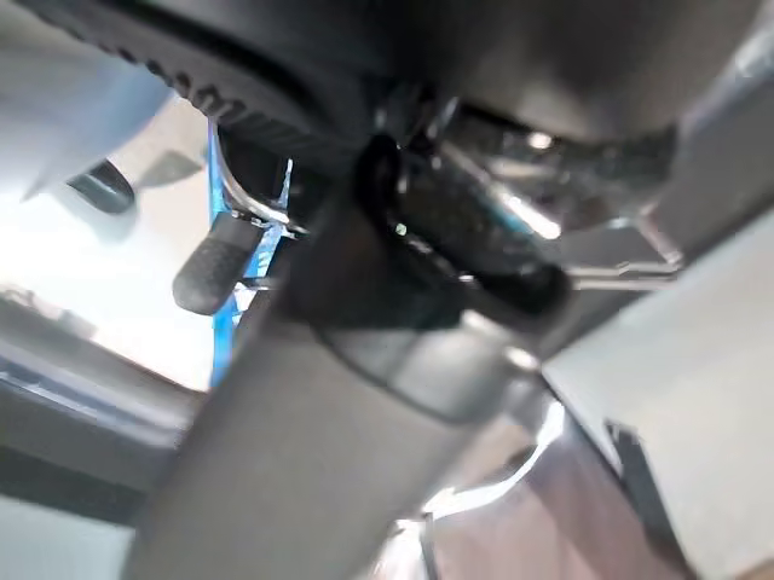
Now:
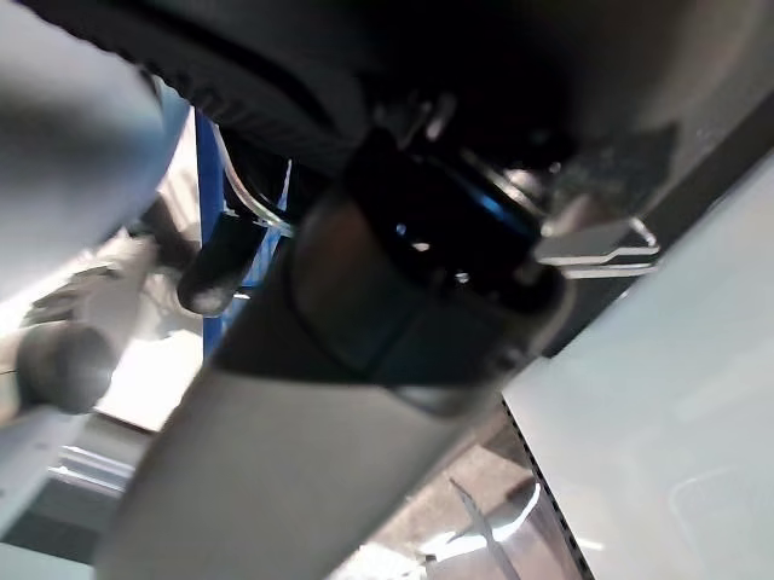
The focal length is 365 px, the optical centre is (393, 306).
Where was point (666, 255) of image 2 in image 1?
[683, 271]
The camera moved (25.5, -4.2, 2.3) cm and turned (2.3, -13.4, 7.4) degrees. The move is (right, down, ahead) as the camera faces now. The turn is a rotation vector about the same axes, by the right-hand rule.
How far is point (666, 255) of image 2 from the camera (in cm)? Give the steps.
Match in image 1: (683, 271)
Lens distortion: small
With the camera's turn undone = (683, 271) rotated by (-2.3, 13.4, -7.4) degrees = (846, 226)
Shift in x = 846 - 666 = 180 px
Pixels from centre = 846 - 393 = 453 px
Depth = (focal length * move right - pixels from centre * move ahead) / shift = (365 * 25.5 - 453 * 2.3) / 180 = (9307.5 - 1041.9) / 180 = 8265.6 / 180 = 45.9 cm
